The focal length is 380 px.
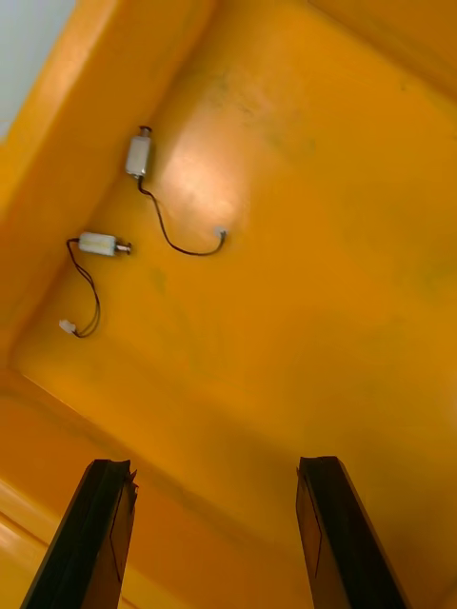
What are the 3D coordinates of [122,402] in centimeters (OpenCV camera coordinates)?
(-5.9, 6.5, 22.8)

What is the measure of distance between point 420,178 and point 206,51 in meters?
0.136

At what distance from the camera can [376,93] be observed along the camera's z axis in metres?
0.199

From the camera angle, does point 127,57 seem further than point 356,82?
No

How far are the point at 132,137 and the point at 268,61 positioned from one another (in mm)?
85

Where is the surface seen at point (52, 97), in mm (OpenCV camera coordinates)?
(-67, -80, 149)

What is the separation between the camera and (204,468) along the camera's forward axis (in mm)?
227

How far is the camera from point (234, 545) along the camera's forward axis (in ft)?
0.711

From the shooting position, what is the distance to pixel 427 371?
209 millimetres

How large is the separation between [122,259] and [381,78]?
17.3 cm

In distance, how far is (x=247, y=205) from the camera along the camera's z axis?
0.689 ft

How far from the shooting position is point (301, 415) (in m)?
0.218

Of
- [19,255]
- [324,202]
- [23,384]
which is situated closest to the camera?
[19,255]

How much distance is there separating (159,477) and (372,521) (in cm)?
13.1

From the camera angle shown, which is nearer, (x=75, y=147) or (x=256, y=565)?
(x=75, y=147)

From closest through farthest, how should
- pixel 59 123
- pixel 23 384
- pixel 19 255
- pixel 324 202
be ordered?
pixel 59 123 < pixel 19 255 < pixel 324 202 < pixel 23 384

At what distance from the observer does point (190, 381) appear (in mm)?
223

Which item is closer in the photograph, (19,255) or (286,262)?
(19,255)

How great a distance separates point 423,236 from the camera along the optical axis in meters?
0.203

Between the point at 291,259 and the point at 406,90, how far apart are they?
0.353 feet

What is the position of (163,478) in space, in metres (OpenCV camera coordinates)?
(-0.035, 0.112, 0.229)

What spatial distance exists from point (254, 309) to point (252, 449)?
84 mm

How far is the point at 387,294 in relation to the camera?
0.680ft
